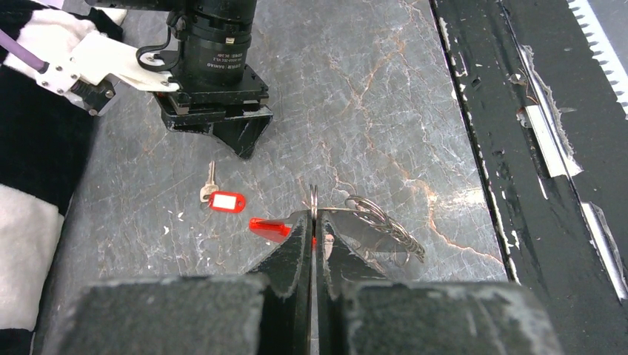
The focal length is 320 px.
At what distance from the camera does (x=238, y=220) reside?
0.355 metres

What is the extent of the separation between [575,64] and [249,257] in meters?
0.358

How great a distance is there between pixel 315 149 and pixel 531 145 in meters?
0.204

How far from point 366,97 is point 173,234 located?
274 mm

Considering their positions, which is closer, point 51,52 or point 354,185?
point 354,185

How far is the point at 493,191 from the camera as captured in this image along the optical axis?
10.88 inches

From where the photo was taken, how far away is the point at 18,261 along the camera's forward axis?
0.357m

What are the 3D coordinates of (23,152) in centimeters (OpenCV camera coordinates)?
(-35.7, -3.1, 38.3)

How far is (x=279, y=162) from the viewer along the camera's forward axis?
36.2cm

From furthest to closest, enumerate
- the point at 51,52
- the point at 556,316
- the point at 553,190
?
the point at 51,52
the point at 553,190
the point at 556,316

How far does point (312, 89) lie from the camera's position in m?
0.380

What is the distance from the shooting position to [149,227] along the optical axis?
0.395m

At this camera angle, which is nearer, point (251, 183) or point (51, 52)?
point (251, 183)

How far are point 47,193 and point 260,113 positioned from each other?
1.023 ft

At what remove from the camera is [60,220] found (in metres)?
0.425

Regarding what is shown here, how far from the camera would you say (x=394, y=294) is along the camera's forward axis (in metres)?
0.033

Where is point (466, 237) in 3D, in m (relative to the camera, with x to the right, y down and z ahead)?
(0.126, 0.050, 0.272)

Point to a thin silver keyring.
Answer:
(314,198)

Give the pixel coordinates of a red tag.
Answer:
(266, 228)

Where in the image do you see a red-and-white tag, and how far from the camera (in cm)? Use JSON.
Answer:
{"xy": [225, 201], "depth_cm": 36.4}
